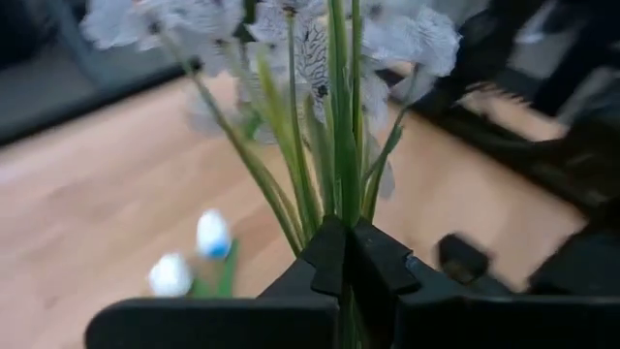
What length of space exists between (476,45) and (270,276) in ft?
1.244

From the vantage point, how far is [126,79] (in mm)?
512

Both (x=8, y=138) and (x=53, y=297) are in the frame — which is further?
(x=8, y=138)

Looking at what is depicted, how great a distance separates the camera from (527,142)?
0.476 m

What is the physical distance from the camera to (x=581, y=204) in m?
0.430

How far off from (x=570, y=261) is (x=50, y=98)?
0.707 meters

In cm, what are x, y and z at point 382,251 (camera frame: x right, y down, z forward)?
(1.7, 1.8, 7.5)

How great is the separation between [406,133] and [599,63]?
21.35 inches

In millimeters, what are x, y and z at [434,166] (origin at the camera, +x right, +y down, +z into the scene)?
(182, -17, 467)

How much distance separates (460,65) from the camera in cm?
42.3

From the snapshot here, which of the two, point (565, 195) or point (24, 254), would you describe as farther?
point (565, 195)

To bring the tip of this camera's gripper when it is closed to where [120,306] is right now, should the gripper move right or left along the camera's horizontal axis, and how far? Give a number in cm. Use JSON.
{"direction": "left", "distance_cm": 3.2}

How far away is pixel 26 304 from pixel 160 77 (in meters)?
0.375

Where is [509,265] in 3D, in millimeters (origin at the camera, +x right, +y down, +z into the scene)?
(233, 104, 369)

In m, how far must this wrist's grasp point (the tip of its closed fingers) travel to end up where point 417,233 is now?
0.306

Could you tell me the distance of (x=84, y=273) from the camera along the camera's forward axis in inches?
12.50

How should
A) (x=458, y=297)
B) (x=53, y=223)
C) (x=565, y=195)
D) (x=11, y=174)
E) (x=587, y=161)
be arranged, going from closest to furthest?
(x=458, y=297) < (x=587, y=161) < (x=53, y=223) < (x=11, y=174) < (x=565, y=195)

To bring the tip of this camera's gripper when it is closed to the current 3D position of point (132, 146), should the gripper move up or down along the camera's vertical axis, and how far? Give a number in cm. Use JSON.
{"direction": "up", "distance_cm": 6.2}

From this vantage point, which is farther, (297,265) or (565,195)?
(565,195)

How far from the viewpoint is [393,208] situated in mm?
409

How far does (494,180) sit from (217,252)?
39.6 cm

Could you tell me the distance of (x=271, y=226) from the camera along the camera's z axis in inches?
14.76

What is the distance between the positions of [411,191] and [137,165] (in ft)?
1.219

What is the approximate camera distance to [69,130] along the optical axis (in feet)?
1.460

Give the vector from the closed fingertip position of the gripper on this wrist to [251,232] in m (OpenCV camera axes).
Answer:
(-0.082, 0.045, 0.258)

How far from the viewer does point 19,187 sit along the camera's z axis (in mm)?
377

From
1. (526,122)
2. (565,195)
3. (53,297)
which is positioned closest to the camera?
(53,297)
